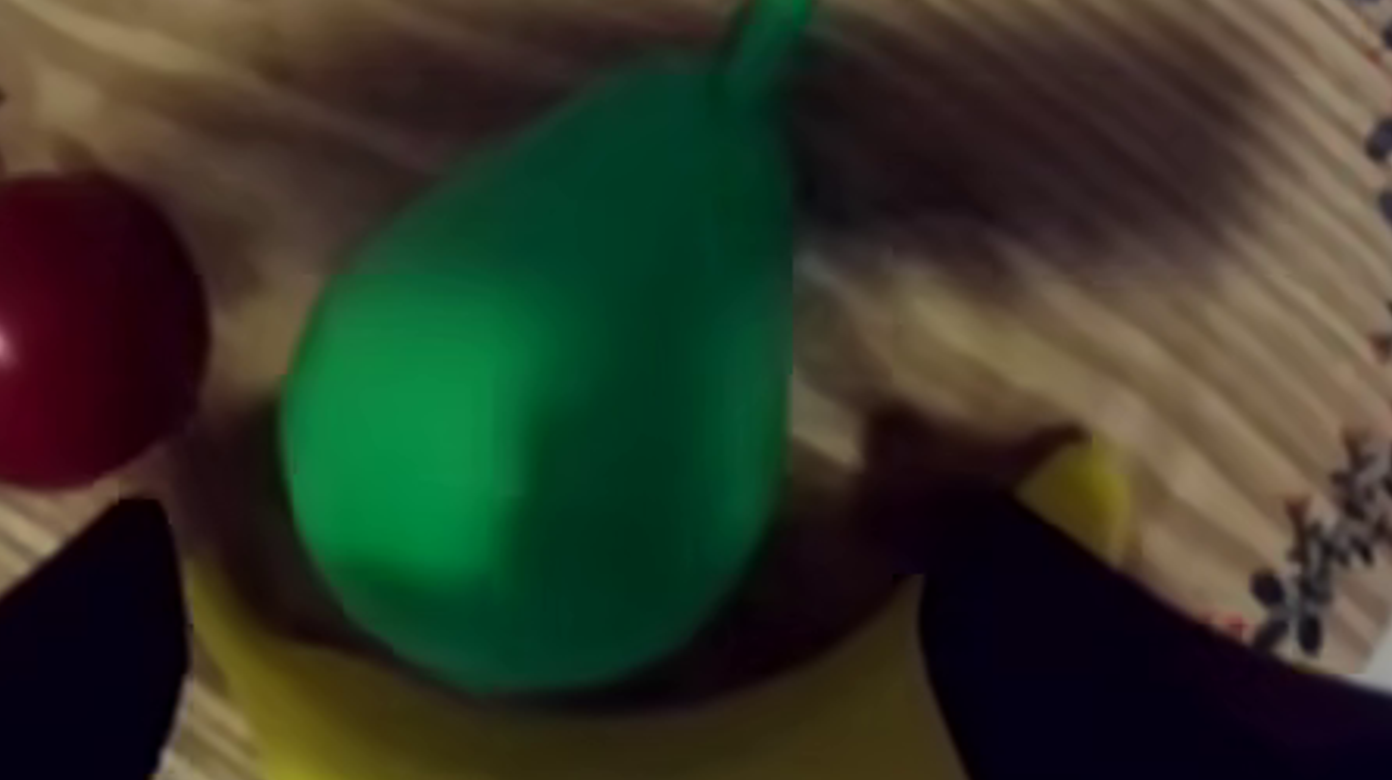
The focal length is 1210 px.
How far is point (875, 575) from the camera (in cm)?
19.2
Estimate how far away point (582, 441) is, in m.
0.138
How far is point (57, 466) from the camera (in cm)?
17.6
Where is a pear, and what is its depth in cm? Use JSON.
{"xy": [532, 397], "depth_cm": 13.7}
